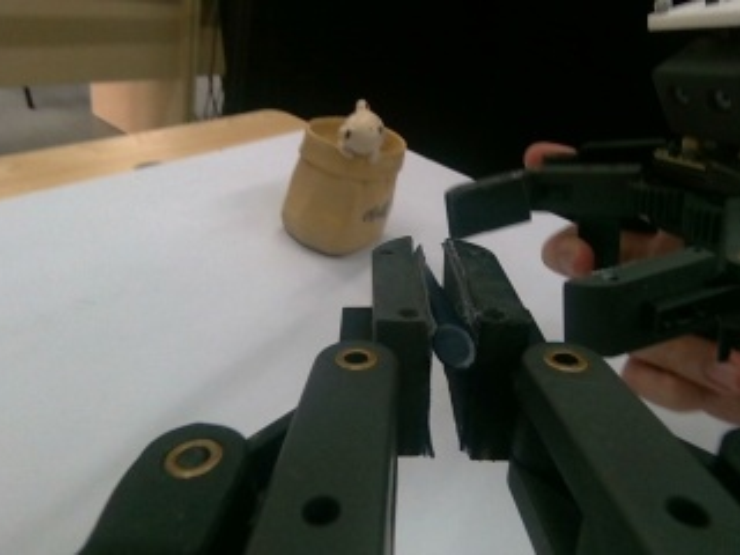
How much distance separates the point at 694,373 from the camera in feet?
0.636

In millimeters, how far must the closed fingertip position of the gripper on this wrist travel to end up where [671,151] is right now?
137

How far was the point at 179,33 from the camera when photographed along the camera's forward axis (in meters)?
1.659

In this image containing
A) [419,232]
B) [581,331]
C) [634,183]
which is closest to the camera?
[581,331]

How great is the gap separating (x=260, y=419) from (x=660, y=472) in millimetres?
203

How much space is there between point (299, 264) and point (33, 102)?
7.748 feet

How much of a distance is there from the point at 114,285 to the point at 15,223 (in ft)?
0.288

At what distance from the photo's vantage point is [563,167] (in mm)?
211

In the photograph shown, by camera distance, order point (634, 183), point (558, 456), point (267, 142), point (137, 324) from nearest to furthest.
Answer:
point (558, 456) < point (634, 183) < point (137, 324) < point (267, 142)

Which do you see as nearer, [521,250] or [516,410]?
[516,410]

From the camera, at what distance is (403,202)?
46.3 cm

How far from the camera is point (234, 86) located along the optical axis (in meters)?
1.463

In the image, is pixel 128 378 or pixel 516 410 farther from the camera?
pixel 128 378

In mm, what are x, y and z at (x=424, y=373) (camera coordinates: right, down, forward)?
(9, 16, 82)

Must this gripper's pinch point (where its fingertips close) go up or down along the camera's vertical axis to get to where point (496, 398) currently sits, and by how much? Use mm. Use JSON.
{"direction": "down", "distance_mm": 18}

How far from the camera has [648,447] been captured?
0.056 metres

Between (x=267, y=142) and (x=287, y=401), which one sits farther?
(x=267, y=142)

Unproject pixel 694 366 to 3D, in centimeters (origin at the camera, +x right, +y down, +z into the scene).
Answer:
(12.7, 3.5, 19.3)

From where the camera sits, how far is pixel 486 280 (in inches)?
3.62

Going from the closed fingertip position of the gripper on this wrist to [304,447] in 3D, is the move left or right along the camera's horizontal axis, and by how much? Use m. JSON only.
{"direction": "left", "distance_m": 0.019}

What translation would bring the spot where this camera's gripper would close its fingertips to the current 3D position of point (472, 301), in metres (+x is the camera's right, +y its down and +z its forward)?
(0.006, 0.002, -0.026)

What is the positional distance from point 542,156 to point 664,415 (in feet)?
0.602

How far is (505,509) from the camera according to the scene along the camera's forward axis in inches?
8.78

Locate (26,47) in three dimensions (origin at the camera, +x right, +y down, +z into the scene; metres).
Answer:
(-0.912, -0.613, 1.340)

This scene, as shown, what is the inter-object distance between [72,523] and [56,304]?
0.415 feet

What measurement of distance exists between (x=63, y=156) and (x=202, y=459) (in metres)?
0.460

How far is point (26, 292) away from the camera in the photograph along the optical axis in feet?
0.871
